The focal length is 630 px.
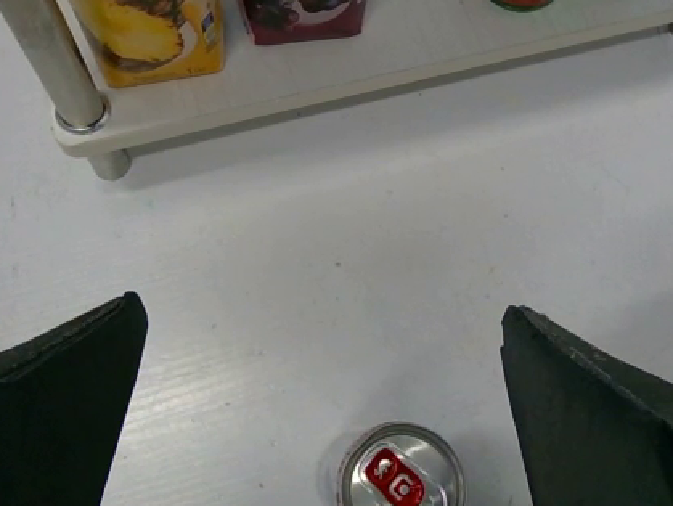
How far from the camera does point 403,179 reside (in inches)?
17.13

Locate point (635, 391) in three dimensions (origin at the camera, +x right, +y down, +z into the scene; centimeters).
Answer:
(4.4, 2.0, 9.2)

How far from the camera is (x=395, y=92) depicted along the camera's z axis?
456mm

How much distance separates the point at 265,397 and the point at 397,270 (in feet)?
0.383

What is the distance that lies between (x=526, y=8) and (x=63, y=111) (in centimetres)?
29.3

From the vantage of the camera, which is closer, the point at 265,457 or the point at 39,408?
the point at 39,408

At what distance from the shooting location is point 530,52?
41.4cm

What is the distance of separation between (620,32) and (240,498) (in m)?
0.393

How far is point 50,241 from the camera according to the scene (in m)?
0.399

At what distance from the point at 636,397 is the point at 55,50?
0.965ft

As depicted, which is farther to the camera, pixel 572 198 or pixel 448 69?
pixel 572 198

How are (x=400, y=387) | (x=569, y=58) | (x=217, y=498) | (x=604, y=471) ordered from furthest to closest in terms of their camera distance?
(x=569, y=58) → (x=400, y=387) → (x=217, y=498) → (x=604, y=471)

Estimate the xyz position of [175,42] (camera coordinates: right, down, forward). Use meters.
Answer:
(-0.085, -0.112, 0.332)

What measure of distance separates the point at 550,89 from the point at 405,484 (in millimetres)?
337

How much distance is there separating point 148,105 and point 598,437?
32.9cm

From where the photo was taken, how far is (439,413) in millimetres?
388

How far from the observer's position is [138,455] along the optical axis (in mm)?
365

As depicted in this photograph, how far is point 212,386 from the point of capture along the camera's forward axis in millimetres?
381

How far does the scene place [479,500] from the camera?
1.230 feet

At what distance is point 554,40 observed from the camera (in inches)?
16.21

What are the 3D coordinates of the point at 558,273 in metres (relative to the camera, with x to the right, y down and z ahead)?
(0.150, 0.014, 0.424)

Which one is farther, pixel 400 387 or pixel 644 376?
pixel 400 387

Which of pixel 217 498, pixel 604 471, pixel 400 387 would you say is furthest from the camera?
pixel 400 387
